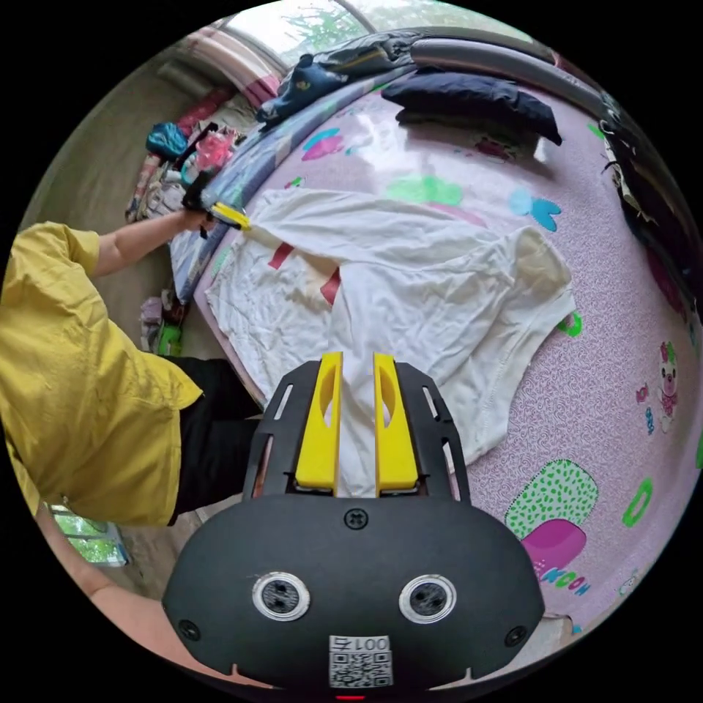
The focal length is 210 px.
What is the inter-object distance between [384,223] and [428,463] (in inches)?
14.46

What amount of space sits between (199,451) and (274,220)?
60.3 cm

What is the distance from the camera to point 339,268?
350 millimetres

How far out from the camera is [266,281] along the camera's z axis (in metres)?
0.443

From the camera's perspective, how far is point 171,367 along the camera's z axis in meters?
0.351

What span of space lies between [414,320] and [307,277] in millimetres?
224

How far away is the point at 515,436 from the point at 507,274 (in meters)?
0.221

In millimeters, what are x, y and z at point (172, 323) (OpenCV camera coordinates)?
(-2889, -568, 2492)

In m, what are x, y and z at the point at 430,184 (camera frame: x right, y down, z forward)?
(0.151, -0.339, 0.299)

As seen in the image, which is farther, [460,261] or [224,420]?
[224,420]

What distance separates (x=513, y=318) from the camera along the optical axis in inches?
8.74

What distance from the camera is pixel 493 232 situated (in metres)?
0.240

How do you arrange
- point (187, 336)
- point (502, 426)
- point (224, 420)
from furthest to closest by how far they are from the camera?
point (187, 336) → point (224, 420) → point (502, 426)

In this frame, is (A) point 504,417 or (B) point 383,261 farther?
(B) point 383,261

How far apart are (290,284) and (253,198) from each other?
1.904 ft

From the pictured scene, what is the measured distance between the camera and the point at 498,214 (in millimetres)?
244

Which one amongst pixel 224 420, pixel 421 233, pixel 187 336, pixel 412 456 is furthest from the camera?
pixel 187 336

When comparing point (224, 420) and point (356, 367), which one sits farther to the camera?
point (224, 420)

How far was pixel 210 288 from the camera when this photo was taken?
0.586 m

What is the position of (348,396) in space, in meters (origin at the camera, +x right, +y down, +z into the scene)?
(-0.007, 0.054, 0.293)

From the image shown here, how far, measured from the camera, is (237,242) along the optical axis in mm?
547

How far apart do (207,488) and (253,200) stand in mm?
915

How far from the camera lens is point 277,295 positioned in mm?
420
